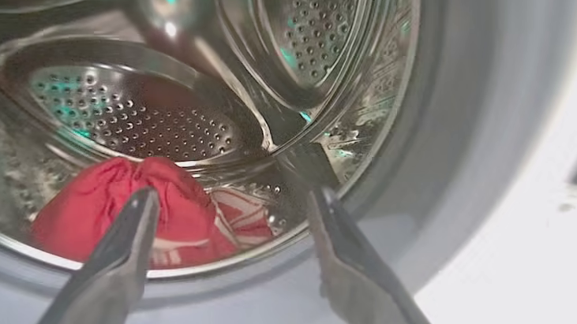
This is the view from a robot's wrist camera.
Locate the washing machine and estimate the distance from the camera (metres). (530, 290), 0.209 m
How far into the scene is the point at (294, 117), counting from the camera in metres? 0.535 m.
